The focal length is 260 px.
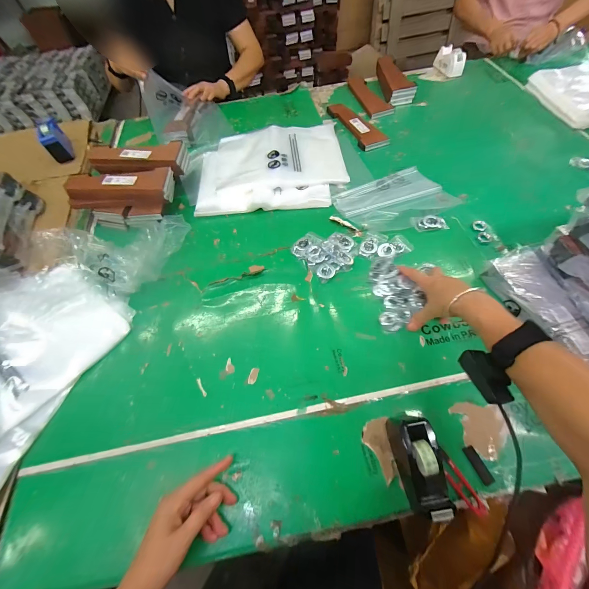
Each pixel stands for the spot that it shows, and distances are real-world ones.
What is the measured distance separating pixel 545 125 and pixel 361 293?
0.78 m

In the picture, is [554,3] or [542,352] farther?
[554,3]

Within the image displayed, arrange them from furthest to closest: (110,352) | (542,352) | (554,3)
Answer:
(554,3) → (110,352) → (542,352)

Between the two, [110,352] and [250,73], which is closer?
[110,352]

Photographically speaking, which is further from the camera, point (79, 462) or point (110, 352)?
point (110, 352)

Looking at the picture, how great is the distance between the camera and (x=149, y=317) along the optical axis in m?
0.53

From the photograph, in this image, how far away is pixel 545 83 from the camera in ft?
2.57

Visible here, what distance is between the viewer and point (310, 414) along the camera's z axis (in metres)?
0.43

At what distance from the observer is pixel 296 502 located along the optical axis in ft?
1.22

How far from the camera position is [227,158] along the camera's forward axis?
71.1 centimetres

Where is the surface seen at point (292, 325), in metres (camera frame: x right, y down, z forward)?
(-0.004, 0.059, 0.500)

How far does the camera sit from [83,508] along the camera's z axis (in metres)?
0.39

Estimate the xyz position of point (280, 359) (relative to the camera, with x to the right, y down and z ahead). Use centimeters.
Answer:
(-2.6, 11.6, 46.9)

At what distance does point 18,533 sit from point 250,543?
335mm

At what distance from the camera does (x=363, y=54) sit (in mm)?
1612

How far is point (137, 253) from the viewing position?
0.54 meters

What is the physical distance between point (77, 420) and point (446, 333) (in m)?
0.65

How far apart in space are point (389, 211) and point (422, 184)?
0.12 m

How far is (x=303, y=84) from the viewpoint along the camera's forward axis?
2.884 feet

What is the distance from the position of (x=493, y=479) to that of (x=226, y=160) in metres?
0.84

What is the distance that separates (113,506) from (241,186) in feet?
2.16

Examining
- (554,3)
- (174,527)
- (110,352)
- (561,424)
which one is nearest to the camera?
(561,424)

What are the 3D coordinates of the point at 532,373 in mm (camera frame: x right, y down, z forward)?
(256, 85, 283)
